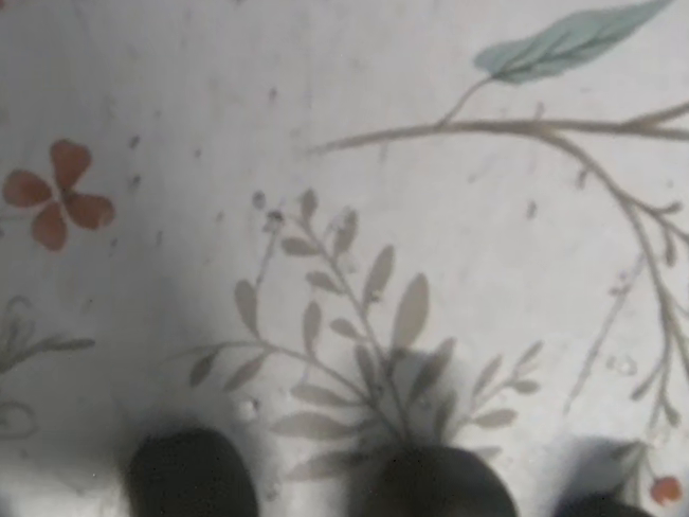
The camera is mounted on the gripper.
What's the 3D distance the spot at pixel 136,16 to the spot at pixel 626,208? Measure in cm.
7.0 centimeters.
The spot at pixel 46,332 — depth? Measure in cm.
8.1 centimeters.
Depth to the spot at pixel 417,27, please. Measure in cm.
8.8 centimeters.
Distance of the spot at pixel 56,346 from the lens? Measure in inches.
3.2 inches.
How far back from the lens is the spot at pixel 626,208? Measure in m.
0.109 meters.
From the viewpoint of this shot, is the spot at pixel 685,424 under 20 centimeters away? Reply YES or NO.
YES.
